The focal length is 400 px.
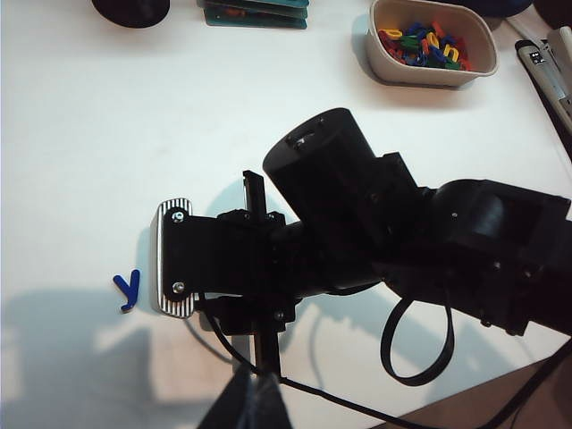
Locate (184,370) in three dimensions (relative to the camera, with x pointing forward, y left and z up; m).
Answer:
(0.359, 0.096, -0.137)

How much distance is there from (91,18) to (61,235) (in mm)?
247

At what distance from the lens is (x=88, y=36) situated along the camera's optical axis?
43.7 centimetres

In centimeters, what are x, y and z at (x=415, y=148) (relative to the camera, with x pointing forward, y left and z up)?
(52.0, -15.5, 8.5)

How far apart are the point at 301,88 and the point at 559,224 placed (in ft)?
1.199

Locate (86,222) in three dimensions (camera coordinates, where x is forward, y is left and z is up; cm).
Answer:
(37.5, 19.1, -0.6)

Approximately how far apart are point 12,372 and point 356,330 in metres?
0.302

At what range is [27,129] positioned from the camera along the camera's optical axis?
0.387 metres

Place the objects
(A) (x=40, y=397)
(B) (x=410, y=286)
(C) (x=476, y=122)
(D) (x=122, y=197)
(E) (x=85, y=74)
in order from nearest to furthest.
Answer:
(B) (x=410, y=286) < (A) (x=40, y=397) < (D) (x=122, y=197) < (E) (x=85, y=74) < (C) (x=476, y=122)

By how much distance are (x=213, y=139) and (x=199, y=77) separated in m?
0.080

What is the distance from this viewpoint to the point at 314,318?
16.04 inches

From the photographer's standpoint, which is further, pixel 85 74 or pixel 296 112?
pixel 296 112

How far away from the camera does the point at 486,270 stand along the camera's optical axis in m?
0.190

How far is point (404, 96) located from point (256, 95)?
20.4 cm

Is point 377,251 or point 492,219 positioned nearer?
point 492,219

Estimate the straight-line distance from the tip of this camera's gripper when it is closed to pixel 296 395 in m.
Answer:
0.312

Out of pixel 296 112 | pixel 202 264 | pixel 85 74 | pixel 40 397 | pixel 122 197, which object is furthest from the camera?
pixel 296 112

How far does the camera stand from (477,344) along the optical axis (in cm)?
45.2

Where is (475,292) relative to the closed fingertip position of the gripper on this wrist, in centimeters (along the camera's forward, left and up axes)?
(10.4, -9.8, 0.0)

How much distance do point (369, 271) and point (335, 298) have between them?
0.599 feet

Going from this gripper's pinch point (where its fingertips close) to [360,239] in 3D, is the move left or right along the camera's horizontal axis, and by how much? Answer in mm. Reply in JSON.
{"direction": "right", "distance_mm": 47}

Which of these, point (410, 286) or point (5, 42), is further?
point (5, 42)

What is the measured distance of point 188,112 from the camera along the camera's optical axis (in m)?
0.443

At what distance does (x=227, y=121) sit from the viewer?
17.85 inches

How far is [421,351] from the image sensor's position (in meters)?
0.429

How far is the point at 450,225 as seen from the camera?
0.665 feet

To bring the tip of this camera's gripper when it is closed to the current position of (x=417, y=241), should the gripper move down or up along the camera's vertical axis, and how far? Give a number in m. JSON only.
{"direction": "up", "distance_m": 0.024}
